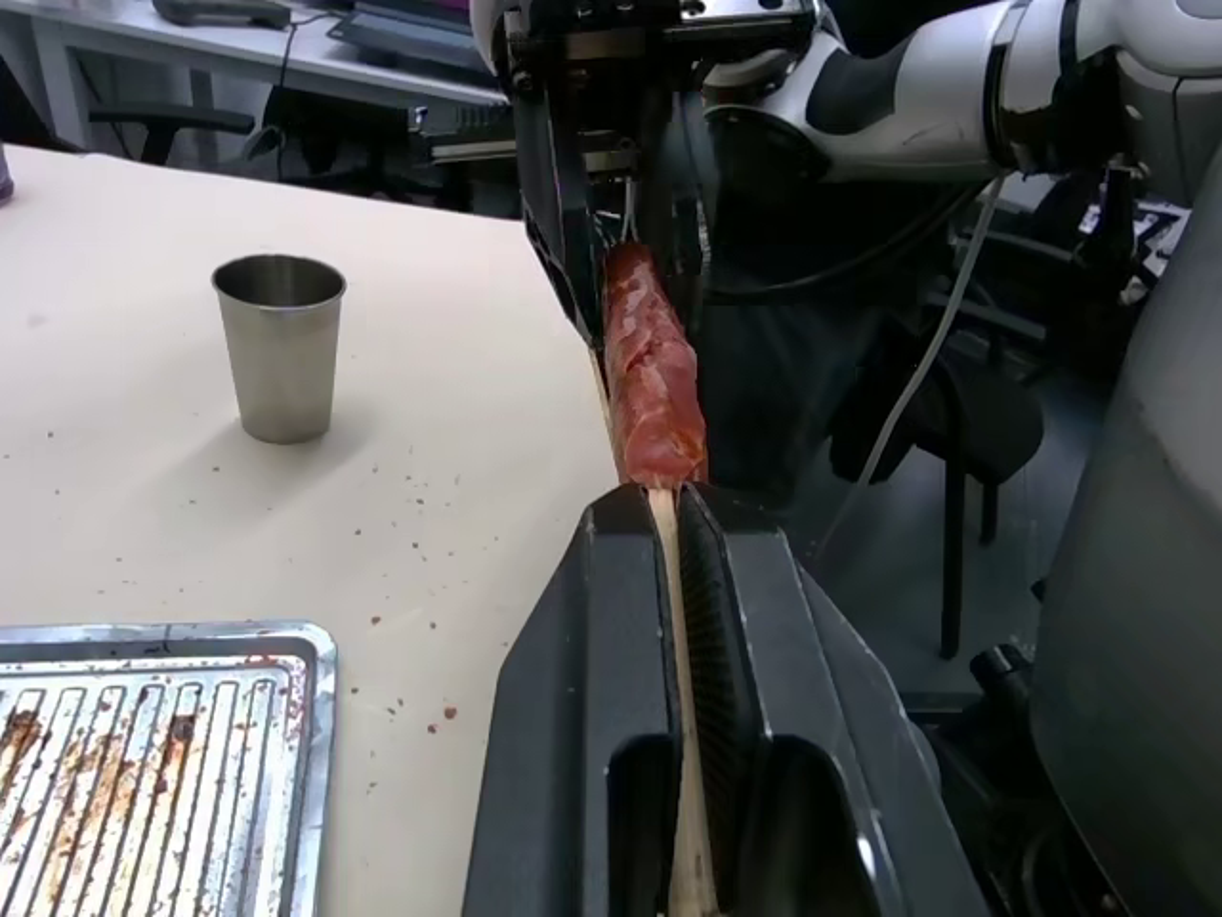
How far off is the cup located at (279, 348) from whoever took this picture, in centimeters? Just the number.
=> 34.5
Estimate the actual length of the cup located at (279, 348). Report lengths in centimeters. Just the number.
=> 9.8
